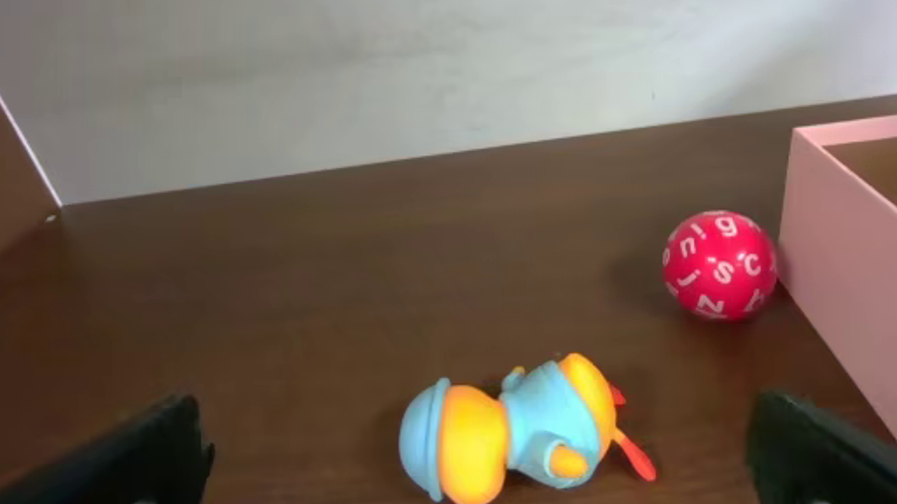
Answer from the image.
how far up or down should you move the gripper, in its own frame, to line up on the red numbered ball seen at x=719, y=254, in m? down 0.085 meters
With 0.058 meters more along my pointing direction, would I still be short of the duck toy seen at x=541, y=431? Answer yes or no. yes
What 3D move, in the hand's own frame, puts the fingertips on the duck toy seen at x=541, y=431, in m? right 0.026 meters, down 0.120 meters, forward 0.112 meters
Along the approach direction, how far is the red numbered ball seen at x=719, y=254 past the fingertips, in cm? about 20.7 centimeters
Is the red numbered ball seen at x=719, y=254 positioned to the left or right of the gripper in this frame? right
